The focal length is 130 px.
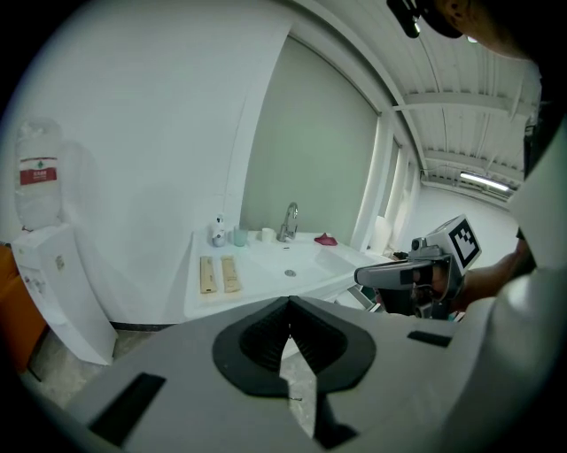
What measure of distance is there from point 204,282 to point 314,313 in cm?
39.7

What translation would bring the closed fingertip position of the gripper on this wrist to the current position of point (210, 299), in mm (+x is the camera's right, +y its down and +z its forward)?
(-216, 141, 201)

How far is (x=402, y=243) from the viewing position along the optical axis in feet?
9.77

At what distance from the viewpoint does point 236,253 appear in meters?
0.61

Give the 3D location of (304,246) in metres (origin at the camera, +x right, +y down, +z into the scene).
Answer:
(0.120, 0.121, 0.896)

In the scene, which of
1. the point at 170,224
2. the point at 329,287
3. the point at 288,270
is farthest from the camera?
the point at 288,270

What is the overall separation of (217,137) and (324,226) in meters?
1.20

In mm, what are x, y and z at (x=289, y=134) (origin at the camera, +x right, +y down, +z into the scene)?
(20, -696, 871)

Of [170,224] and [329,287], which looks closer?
[329,287]

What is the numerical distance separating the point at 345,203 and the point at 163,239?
64.77 inches

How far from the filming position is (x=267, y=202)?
37.62 inches

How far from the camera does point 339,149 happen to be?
1167mm

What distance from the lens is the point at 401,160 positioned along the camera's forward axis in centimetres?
192.7

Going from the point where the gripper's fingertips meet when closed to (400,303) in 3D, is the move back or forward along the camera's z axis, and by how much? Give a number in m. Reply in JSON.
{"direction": "forward", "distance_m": 0.047}

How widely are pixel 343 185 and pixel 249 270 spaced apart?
1.28 meters

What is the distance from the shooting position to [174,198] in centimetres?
52.4

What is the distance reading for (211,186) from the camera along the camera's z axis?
1.976ft

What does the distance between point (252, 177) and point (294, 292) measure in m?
0.75

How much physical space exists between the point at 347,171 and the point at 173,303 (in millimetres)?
1901

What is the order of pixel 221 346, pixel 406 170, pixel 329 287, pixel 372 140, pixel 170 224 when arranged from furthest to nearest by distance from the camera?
pixel 406 170 → pixel 372 140 → pixel 170 224 → pixel 329 287 → pixel 221 346

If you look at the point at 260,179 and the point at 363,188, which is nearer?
the point at 260,179

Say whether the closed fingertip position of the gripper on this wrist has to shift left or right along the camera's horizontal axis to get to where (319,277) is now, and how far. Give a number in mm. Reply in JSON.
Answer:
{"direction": "right", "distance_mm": 191}

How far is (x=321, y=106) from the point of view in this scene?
91.0 cm

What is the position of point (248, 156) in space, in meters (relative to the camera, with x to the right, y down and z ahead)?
(-0.203, -0.387, 0.647)

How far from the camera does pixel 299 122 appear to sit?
870 mm

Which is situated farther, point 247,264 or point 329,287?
point 247,264

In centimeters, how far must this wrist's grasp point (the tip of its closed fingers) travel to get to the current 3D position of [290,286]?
60.3
